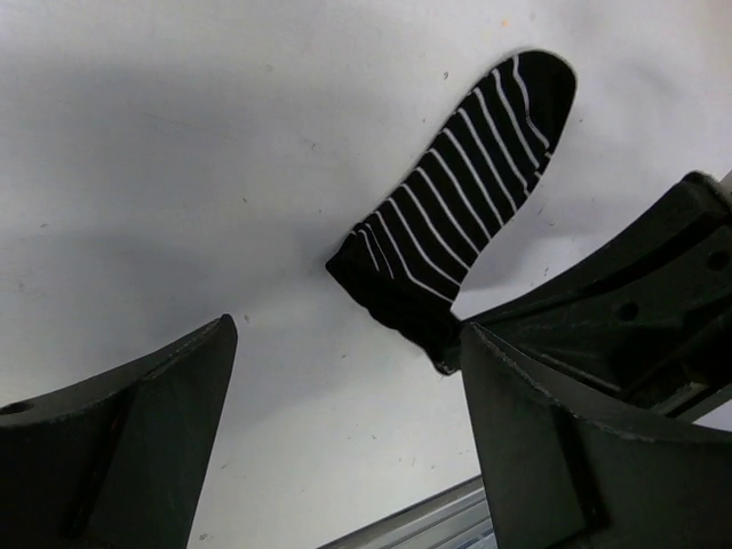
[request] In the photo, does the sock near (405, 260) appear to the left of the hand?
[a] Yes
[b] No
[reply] b
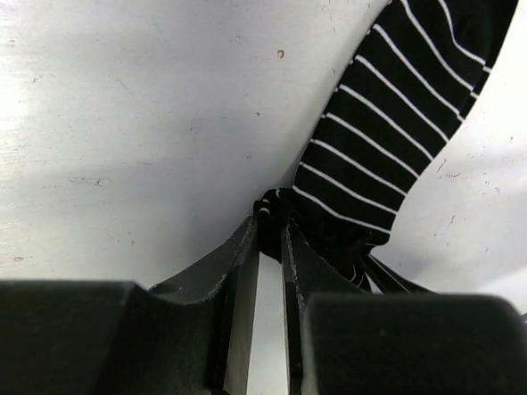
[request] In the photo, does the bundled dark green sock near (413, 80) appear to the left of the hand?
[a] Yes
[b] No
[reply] b
